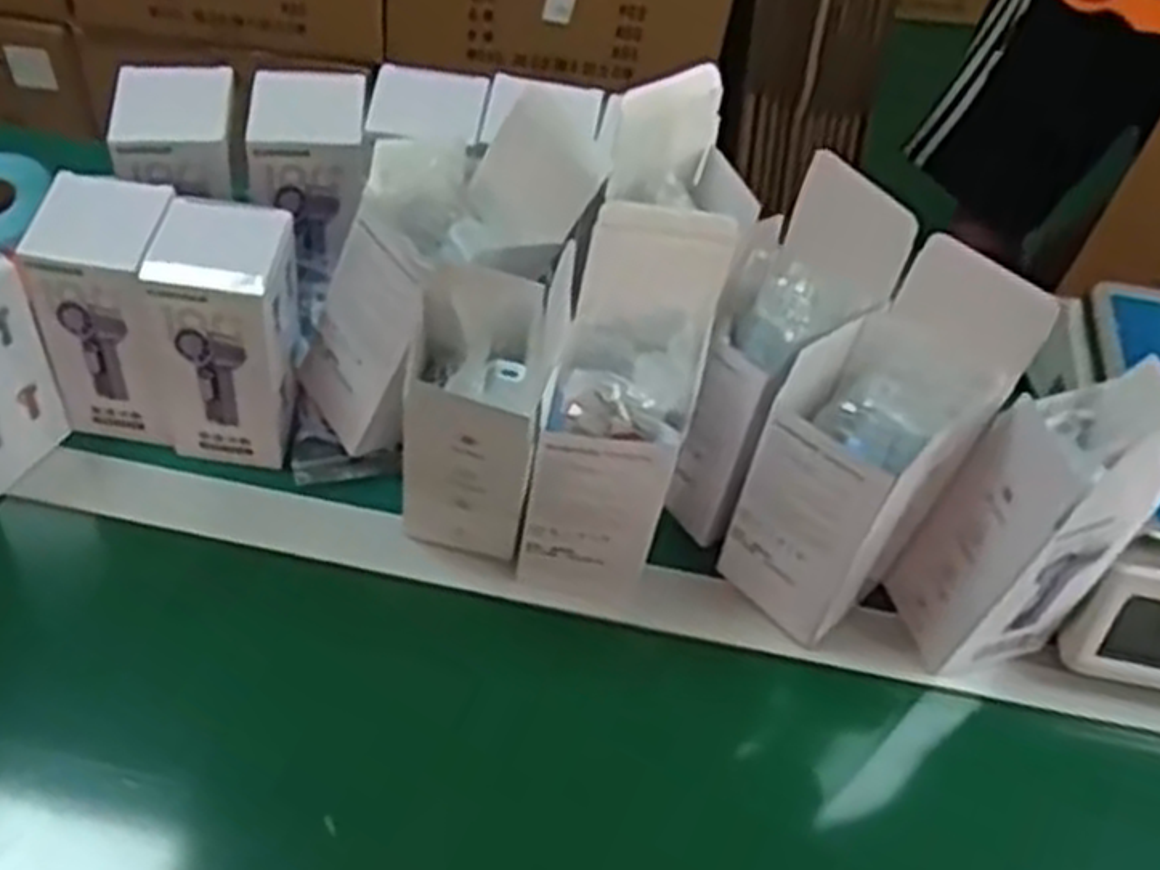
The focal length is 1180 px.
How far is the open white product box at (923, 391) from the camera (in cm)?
63.8
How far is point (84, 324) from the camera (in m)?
0.700
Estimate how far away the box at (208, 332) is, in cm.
72.9
